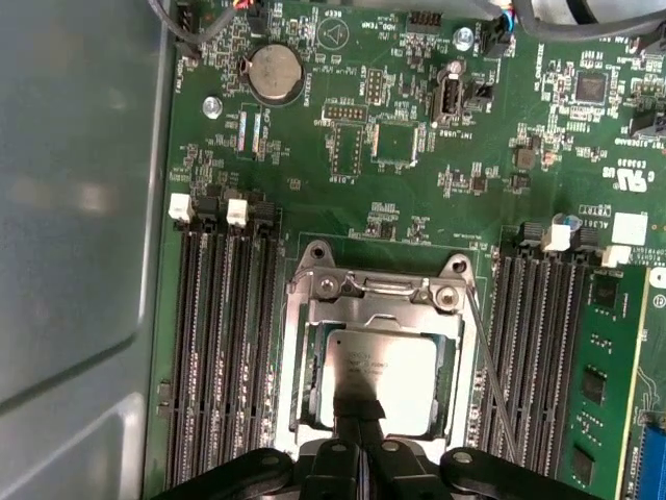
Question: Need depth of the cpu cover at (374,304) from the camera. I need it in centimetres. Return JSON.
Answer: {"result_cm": 15.7}

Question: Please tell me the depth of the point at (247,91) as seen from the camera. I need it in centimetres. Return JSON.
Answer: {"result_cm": 16.0}

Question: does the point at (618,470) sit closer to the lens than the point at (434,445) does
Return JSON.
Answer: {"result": true}

